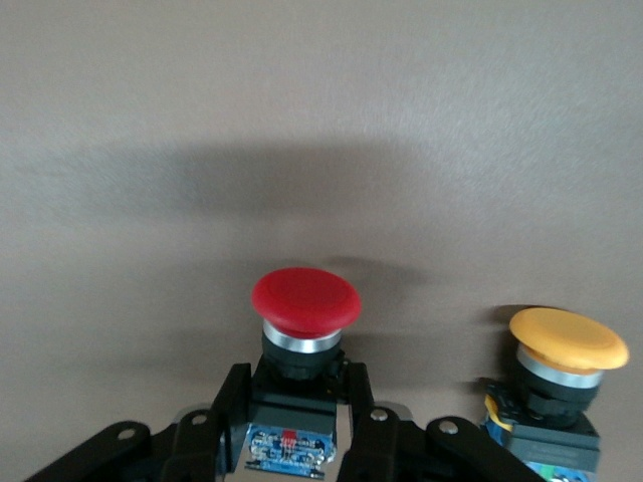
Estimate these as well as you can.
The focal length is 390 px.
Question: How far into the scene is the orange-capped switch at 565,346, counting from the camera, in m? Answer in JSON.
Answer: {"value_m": 0.136}

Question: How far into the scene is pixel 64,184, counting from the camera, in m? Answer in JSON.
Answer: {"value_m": 0.171}

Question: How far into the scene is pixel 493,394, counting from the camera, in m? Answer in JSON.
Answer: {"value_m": 0.159}

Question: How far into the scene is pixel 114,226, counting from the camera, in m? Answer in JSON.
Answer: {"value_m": 0.173}

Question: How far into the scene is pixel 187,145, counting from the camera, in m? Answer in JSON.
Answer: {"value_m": 0.161}

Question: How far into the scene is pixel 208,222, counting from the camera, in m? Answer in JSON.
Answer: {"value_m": 0.167}

